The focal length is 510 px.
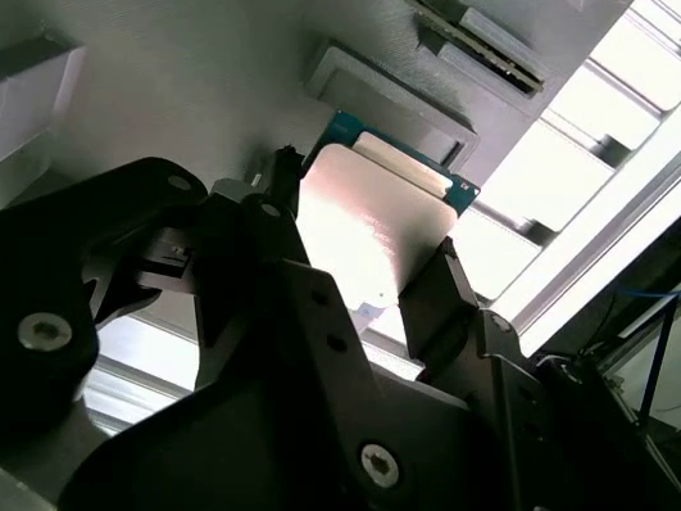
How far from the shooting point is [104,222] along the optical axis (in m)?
0.09

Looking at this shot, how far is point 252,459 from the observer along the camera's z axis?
0.07m

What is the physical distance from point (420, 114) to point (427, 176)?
0.03m

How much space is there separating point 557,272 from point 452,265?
9.4cm

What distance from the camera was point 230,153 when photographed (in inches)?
7.01

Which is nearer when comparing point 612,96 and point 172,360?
point 612,96

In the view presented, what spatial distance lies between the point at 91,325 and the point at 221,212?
0.170 ft

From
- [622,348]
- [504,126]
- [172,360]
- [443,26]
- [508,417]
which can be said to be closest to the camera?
[508,417]

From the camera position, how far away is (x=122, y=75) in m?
0.16

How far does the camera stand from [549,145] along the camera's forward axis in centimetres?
18.7

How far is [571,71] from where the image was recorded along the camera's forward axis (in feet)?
0.55

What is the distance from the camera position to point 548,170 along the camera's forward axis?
19.3 cm

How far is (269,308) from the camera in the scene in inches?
3.51

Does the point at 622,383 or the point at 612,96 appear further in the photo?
the point at 622,383

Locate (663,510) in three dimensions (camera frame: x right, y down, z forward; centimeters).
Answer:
(5.1, 4.1, 8.3)

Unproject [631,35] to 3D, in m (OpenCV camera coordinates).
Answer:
(0.095, -0.072, 0.169)

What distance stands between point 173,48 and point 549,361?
14.1 centimetres

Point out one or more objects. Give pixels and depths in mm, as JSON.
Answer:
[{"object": "cpu", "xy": [375, 239], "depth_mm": 149}]
